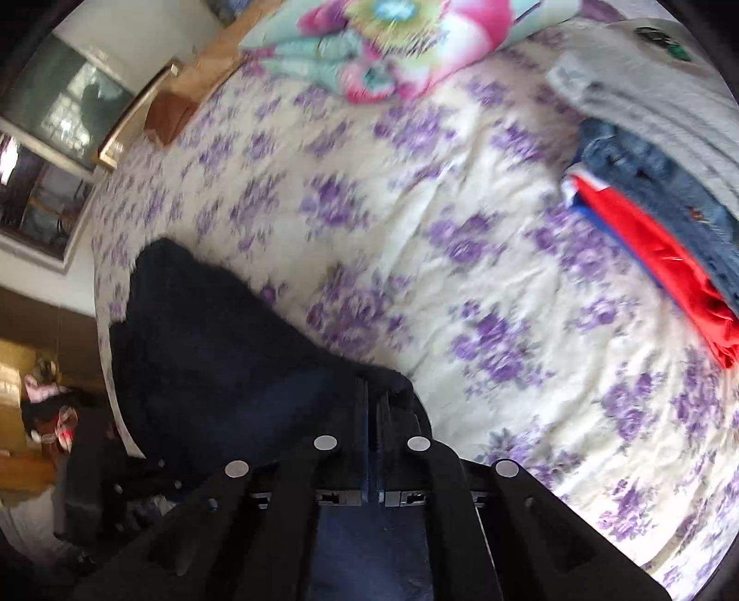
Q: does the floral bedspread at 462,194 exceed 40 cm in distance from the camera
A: No
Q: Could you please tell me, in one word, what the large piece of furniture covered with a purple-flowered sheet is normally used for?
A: Sleeping
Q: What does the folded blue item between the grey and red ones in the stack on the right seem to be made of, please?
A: Denim
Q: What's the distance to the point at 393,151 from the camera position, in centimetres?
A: 20.0 cm
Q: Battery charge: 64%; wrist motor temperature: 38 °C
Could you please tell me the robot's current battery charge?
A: 64%
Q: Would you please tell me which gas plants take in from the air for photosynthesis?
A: Carbon dioxide
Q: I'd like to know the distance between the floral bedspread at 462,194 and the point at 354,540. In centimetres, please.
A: 23.9 cm
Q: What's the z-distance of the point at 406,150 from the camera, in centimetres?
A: 19.6 cm
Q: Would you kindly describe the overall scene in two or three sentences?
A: A black gripper is positioned over a dark navy piece of cloth lying on a bed with a white cover patterned with purple flowers. A stack of folded clothes in grey, blue and red sits on the right, and a folded teal and pink floral cloth lies at the top. Part of the room, including a glass-paned area, is visible on the left.
